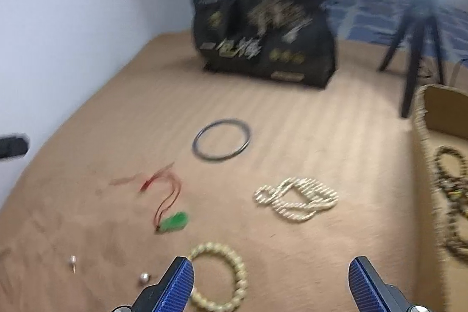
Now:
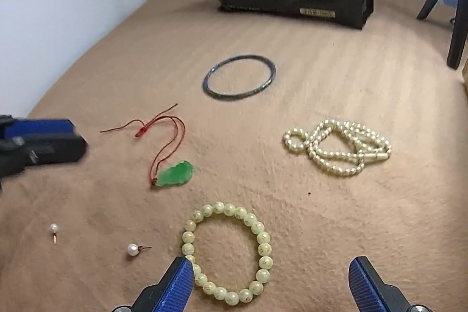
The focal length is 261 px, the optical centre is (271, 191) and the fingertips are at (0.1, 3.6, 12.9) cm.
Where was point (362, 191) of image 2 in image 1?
[313, 232]
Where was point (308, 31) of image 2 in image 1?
[279, 94]
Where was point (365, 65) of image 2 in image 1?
[323, 126]
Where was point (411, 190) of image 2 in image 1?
[352, 230]
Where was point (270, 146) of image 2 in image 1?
[245, 199]
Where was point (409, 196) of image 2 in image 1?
[349, 234]
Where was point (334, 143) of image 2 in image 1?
[293, 196]
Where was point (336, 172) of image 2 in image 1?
[293, 219]
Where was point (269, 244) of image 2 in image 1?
[244, 272]
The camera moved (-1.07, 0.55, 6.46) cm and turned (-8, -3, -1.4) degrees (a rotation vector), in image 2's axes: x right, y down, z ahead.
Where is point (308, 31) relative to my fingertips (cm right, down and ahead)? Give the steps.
In image 1: (279, 94)
Lens distortion: too large to triangulate
Estimated depth ≈ 26.7 cm
Right of the camera ≈ 4.4 cm
Down from the camera ≈ -19.1 cm
From the fingertips = (right, down, depth) − fingertips = (4.4, -19.1, 26.7) − (0.1, 3.6, 12.9) = (4.3, -22.7, 13.8) cm
Between the fingers? no
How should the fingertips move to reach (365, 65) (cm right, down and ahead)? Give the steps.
In image 1: (323, 126)
Lens distortion: too large to triangulate
Estimated depth ≈ 22.3 cm
Right of the camera ≈ 9.3 cm
Down from the camera ≈ -12.4 cm
From the fingertips = (right, down, depth) − fingertips = (9.3, -12.4, 22.3) − (0.1, 3.6, 12.9) = (9.2, -16.0, 9.4) cm
Between the fingers? no
